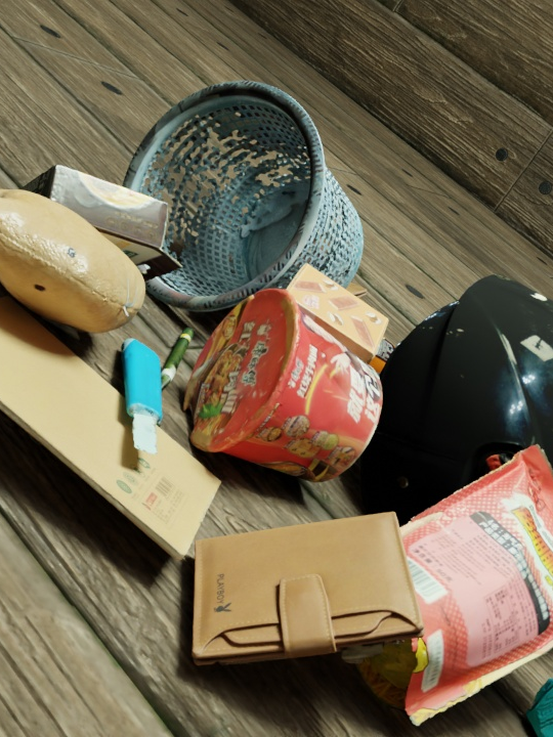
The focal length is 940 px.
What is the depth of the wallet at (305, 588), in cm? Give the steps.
Opposite edges: (192, 606), (410, 575)
Actual size across the line of sight ≈ 13.1 cm
Size in pixels = sqrt((410 - 192)^2 + (606 - 575)^2) = 220 px
Distance from the camera = focal length * actual size / size in pixels = 940 * 13.1 / 220 = 56.0 cm
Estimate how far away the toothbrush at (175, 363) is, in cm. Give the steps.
Opposite edges: (191, 328), (161, 391)
Actual size across the line of sight ≈ 5.8 cm
Size in pixels = sqrt((191 - 161)^2 + (391 - 328)^2) = 70 px
Distance from the camera = focal length * actual size / size in pixels = 940 * 5.8 / 70 = 77.9 cm
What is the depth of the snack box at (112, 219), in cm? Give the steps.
Opposite edges: (46, 169), (178, 268)
Actual size across the line of sight ≈ 14.1 cm
Size in pixels = sqrt((178 - 46)^2 + (268 - 169)^2) = 165 px
Distance from the camera = focal length * actual size / size in pixels = 940 * 14.1 / 165 = 80.3 cm
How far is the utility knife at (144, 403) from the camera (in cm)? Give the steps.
Opposite edges: (139, 341), (145, 453)
Actual size across the line of sight ≈ 8.2 cm
Size in pixels = sqrt((145 - 139)^2 + (453 - 341)^2) = 112 px
Distance from the camera = focal length * actual size / size in pixels = 940 * 8.2 / 112 = 68.8 cm
